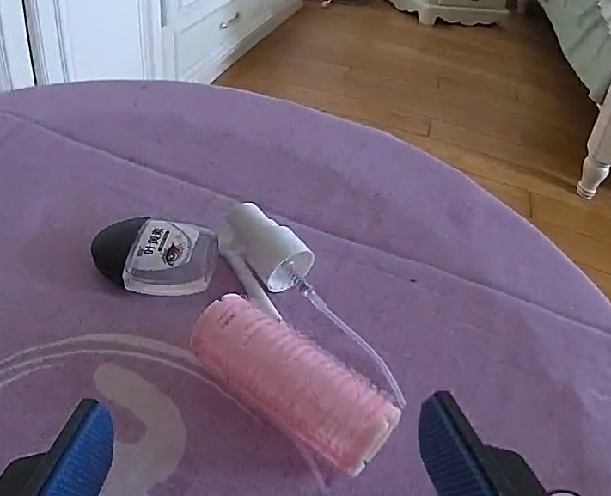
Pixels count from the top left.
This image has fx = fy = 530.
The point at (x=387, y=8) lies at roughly 2428 mm from the camera.
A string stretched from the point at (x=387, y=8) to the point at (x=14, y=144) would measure 2506 mm.
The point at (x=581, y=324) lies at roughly 212 mm from the camera.
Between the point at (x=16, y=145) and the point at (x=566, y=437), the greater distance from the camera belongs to the point at (x=16, y=145).
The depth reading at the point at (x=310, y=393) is 159 mm.
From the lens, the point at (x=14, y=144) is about 272 mm away.
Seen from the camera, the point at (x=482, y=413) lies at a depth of 181 mm.
